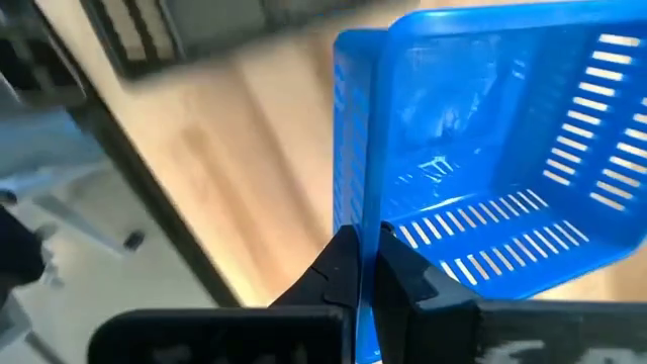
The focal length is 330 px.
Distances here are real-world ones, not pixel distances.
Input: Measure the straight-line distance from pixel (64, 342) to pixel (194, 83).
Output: Looks like 1.561 metres.
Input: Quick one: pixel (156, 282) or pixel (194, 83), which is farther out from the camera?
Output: Looks like pixel (156, 282).
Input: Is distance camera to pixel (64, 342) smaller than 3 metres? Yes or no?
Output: Yes
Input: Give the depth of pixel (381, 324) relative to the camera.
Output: Maybe 0.080 metres.
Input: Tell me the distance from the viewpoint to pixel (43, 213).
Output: Around 1.039 metres.
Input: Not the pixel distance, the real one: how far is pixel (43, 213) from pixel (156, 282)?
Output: ~0.411 metres
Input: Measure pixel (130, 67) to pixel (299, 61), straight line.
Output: 0.101 metres
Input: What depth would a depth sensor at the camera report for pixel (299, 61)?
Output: That's 0.203 metres.
